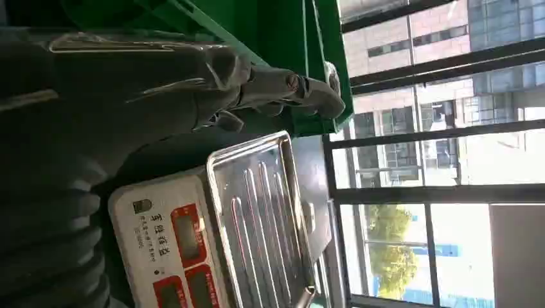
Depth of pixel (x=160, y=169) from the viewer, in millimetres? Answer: 328 millimetres
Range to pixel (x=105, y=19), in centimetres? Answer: 25.5 centimetres
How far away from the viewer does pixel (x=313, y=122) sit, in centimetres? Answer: 68.2 centimetres
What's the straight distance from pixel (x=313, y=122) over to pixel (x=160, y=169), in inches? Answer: 17.1 inches
